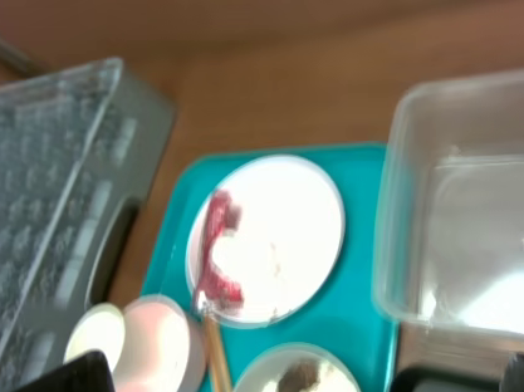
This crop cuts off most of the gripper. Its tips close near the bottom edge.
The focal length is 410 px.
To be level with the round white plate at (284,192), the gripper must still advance 361 millimetres.
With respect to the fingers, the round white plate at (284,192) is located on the left.
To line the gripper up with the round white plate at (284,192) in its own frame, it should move 25 millimetres to the left and 87 millimetres down.
